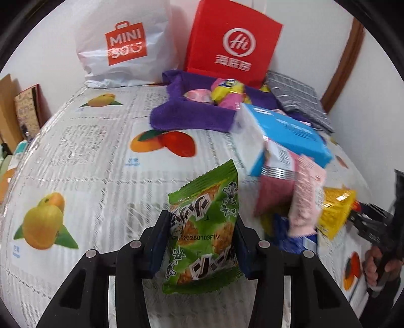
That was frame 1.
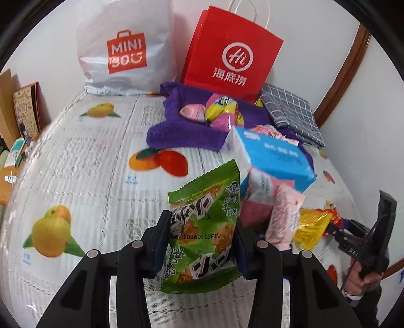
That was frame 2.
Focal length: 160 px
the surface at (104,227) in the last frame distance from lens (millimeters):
131
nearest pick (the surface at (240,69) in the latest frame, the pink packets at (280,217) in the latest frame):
pink packets at (280,217) in the latest frame
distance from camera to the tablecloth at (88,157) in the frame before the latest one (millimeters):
147
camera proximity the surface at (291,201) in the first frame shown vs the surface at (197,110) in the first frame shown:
surface at (291,201) in the first frame shown
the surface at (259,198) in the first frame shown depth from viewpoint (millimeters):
139
